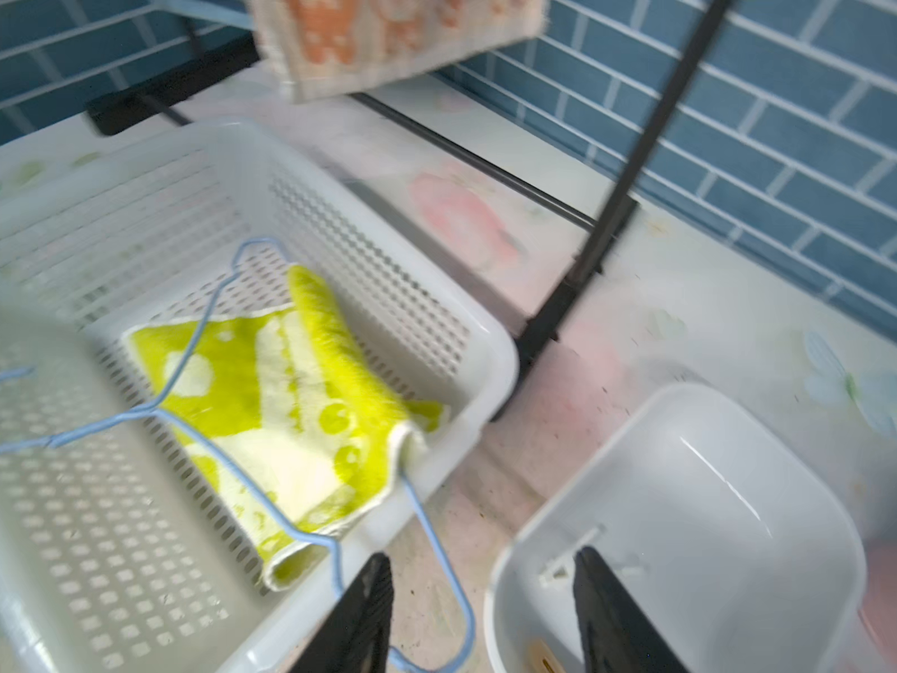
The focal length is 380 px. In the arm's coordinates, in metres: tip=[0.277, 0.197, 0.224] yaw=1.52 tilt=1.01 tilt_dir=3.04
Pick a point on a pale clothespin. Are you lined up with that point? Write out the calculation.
Pale clothespin: at (559, 566)
Going straight down, the gripper lands at: (457, 583)
Gap right in the image ≈ 0.075 m
Gap up in the image ≈ 0.012 m
Image right, in the arm's axes = (cos(yaw), sin(yaw)) = (cos(1.52), sin(1.52)) = (0.051, 0.999)
Image up, in the arm's axes = (-sin(yaw), cos(yaw)) = (-0.999, 0.051)
Move = gap right × image right + gap up × image up = 0.075 × (0.051, 0.999) + 0.012 × (-0.999, 0.051) = (-0.008, 0.076) m
Goal = tip + move = (0.277, 0.197) + (-0.008, 0.076) = (0.269, 0.273) m
Distance to move = √((-0.008)² + 0.076²) = 0.076 m
Lined up (within 0.02 m)? 0.076 ≥ 0.02, so no
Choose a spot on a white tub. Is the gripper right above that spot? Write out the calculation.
White tub: at (747, 466)
Going straight down, the gripper lands at: (457, 583)
Gap right in the image ≈ 0.225 m
Gap up in the image ≈ 0.076 m
Image right, in the arm's axes = (cos(yaw), sin(yaw)) = (cos(1.52), sin(1.52)) = (0.051, 0.999)
Image up, in the arm's axes = (-sin(yaw), cos(yaw)) = (-0.999, 0.051)
Move = gap right × image right + gap up × image up = 0.225 × (0.051, 0.999) + 0.076 × (-0.999, 0.051) = (-0.064, 0.229) m
Goal = tip + move = (0.277, 0.197) + (-0.064, 0.229) = (0.213, 0.426) m
Distance to move = √((-0.064)² + 0.229²) = 0.238 m
Lined up (within 0.02 m)? 0.238 ≥ 0.02, so no
